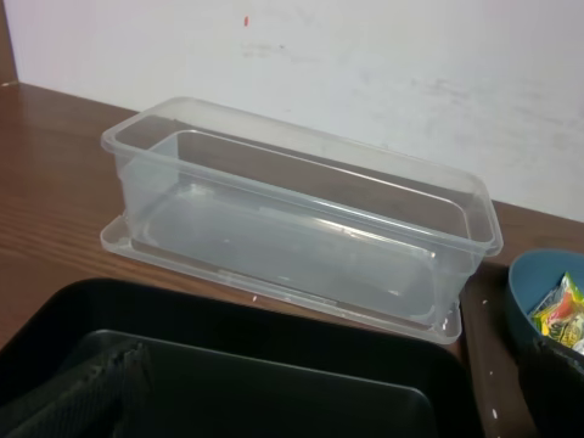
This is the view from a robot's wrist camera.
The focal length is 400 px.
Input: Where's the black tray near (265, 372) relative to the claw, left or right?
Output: left
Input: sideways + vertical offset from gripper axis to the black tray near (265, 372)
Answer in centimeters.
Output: left 4.6, then down 14.4
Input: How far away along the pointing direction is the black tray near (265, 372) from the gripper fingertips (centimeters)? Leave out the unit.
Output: 12.8
